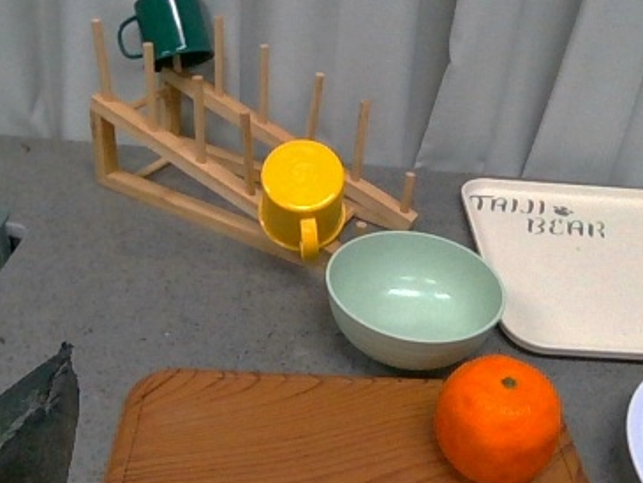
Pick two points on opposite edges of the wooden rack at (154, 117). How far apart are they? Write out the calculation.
Physical span ≈ 20.6 cm
Opposite edges: (94, 143), (295, 138)
Apparent span = √((295 − 94)² + (143 − 138)²) = 201 px
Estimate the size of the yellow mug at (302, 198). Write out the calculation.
Physical span ≈ 9.5 cm
Opposite edges: (302, 140), (302, 256)
Apparent span = 256 − 140 = 116 px
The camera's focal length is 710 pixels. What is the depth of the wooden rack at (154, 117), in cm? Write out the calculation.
Distance = focal length × physical span / apparent span = 710 × 20.6 / 201 = 72.8 cm
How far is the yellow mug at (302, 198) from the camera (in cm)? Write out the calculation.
Distance = focal length × physical span / apparent span = 710 × 9.5 / 116 = 58.1 cm
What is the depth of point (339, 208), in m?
0.592
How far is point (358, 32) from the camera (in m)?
0.726
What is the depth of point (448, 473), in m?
0.444
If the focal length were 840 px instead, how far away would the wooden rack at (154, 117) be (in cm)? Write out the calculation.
Distance = focal length × physical span / apparent span = 840 × 20.6 / 201 = 86.1 cm
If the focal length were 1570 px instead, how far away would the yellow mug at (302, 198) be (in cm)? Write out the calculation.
Distance = focal length × physical span / apparent span = 1570 × 9.5 / 116 = 128.6 cm
